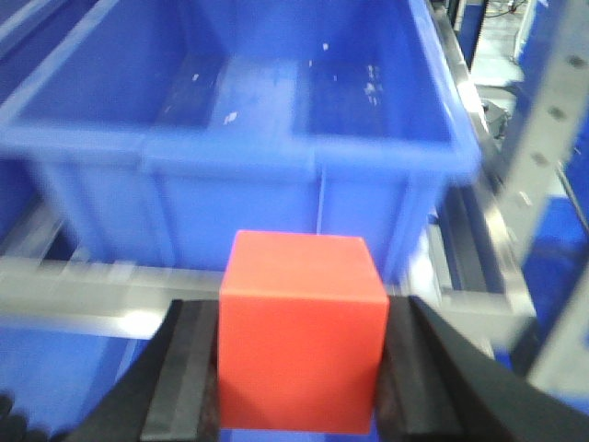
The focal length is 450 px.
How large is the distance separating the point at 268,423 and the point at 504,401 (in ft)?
0.177

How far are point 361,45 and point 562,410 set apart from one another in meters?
0.729

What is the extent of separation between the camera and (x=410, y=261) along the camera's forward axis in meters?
0.436

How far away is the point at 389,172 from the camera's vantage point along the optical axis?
34.7 centimetres

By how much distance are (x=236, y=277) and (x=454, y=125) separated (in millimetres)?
328

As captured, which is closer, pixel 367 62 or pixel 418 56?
pixel 418 56

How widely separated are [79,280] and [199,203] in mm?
172

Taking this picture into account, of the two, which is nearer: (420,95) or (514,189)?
(420,95)

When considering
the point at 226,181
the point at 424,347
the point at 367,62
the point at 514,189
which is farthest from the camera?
the point at 367,62

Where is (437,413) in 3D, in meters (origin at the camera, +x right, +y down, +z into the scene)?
(0.025, 0.036, 0.081)

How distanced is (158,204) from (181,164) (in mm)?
62

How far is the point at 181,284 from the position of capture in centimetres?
45.1

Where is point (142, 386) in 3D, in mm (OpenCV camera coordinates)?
(-27, 32, 81)

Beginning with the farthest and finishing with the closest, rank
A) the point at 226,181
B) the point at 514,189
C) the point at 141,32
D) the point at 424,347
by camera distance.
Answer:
1. the point at 141,32
2. the point at 514,189
3. the point at 226,181
4. the point at 424,347

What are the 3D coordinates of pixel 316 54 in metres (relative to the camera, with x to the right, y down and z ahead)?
(0.037, -0.254, 0.769)

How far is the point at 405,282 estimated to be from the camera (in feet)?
1.494

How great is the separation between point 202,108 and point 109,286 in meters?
0.320

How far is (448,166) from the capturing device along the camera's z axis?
345 mm

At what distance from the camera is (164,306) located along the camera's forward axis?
0.458m

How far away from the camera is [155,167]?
0.346 meters

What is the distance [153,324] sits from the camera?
1.569 feet

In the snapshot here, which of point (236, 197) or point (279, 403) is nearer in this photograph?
point (279, 403)

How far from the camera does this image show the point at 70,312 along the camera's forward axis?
47.8 cm
